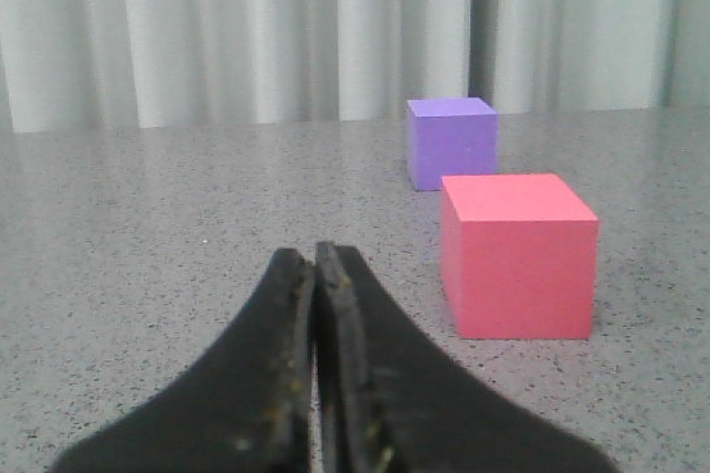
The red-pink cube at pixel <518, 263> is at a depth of 28.4 centimetres.
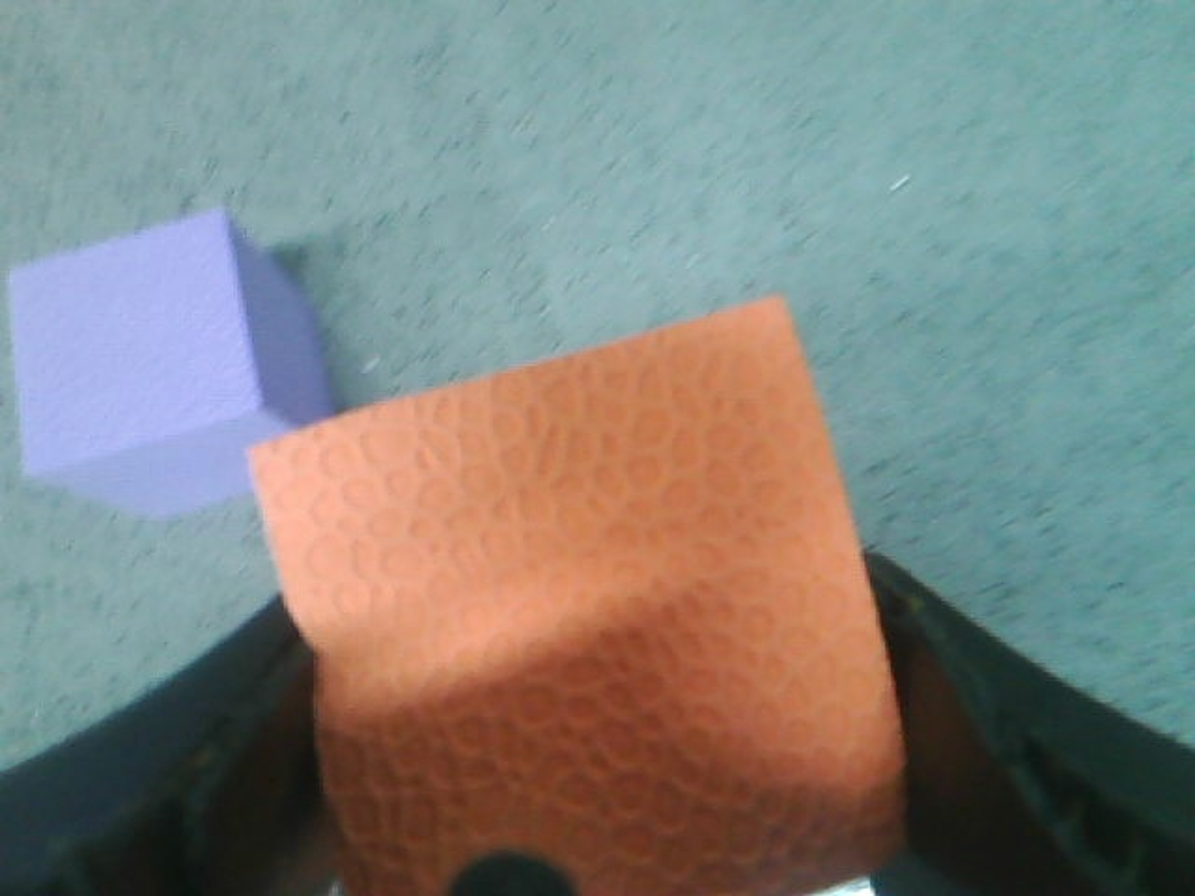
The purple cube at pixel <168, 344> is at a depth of 23.1 centimetres.
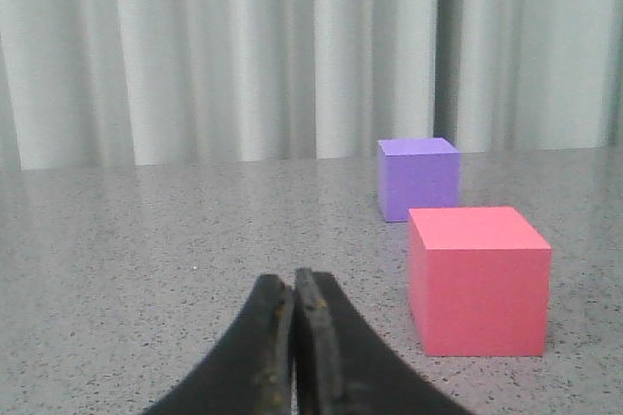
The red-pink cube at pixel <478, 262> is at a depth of 28.0 centimetres.
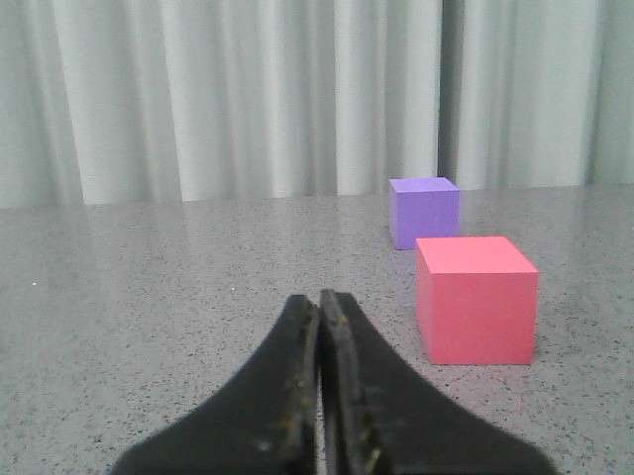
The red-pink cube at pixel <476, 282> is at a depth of 27.8 centimetres.
